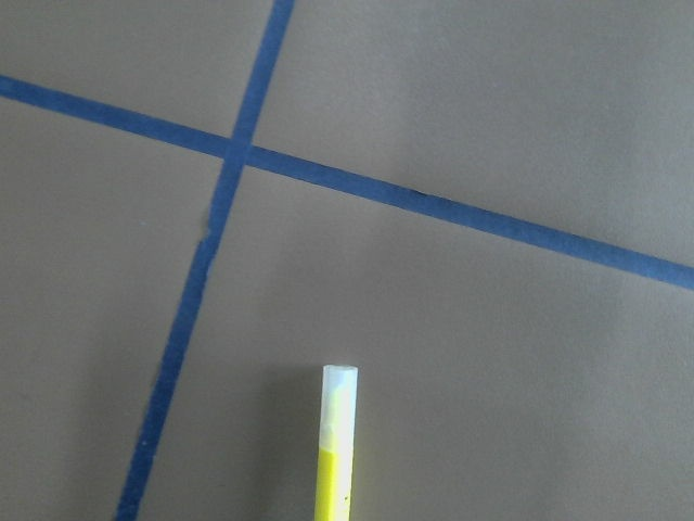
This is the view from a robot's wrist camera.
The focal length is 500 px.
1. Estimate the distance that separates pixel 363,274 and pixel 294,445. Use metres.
0.086 metres
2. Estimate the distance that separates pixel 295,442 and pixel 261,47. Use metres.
0.189 metres
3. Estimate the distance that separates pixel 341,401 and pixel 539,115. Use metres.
0.164 metres
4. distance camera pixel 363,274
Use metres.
0.237 metres
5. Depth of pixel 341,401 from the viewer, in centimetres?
22.8 centimetres
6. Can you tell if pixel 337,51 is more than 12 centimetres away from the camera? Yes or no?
Yes
